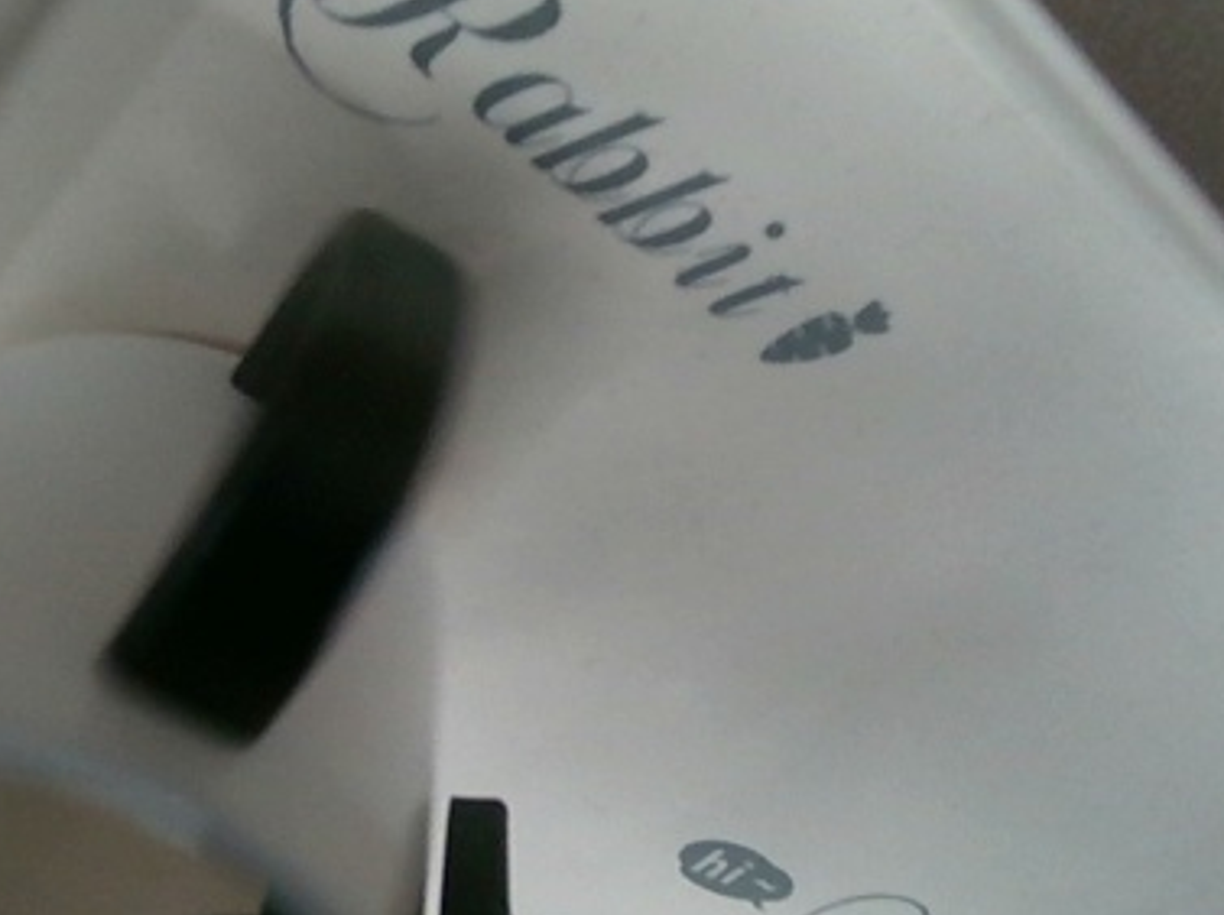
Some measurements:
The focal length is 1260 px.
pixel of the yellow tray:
No yellow tray in this image
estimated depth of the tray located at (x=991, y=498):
18 cm
